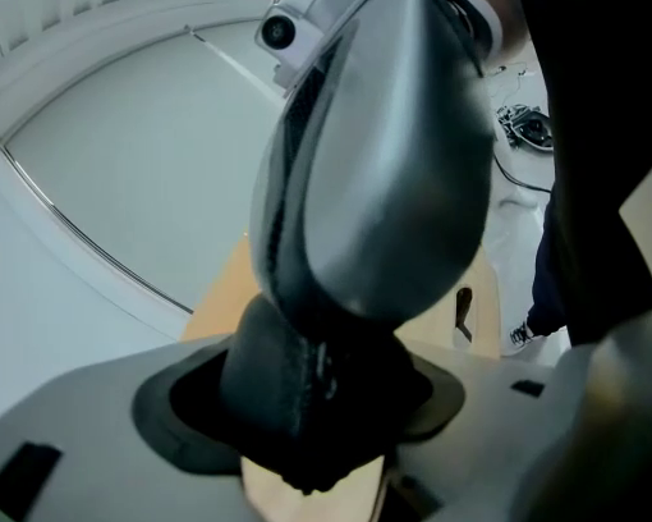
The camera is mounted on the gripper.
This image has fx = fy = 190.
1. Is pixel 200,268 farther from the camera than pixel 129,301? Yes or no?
Yes
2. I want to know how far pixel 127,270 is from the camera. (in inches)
23.2 inches
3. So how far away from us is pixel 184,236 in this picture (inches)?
30.8 inches
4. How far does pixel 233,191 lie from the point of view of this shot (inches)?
38.9 inches
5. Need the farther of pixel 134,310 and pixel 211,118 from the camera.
Pixel 211,118
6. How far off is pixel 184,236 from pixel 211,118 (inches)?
32.9 inches
